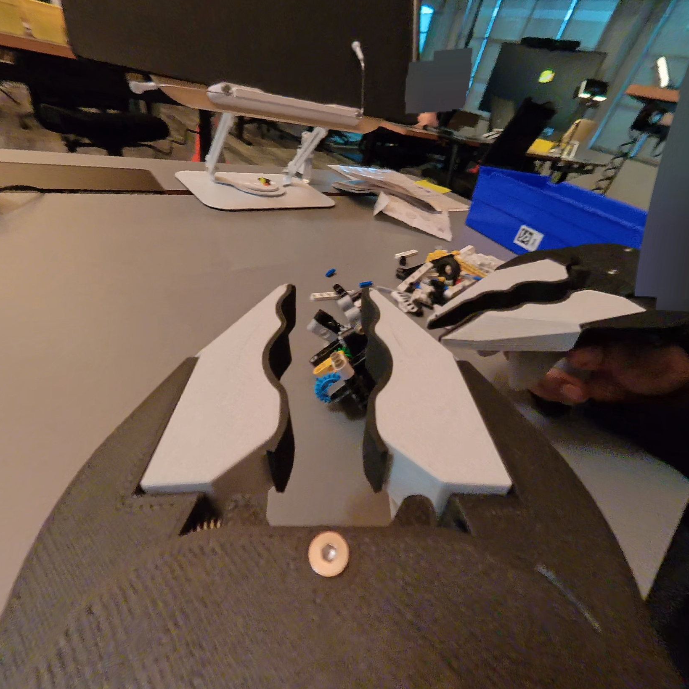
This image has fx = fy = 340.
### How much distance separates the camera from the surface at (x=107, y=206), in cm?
~38.1 cm

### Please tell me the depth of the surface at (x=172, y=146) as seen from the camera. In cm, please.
~296.7 cm

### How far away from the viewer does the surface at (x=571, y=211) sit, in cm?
~48.4 cm

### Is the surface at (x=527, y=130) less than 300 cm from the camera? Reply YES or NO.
YES

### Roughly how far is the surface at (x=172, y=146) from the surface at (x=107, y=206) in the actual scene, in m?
~3.364 m

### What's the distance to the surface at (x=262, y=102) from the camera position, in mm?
~380 mm

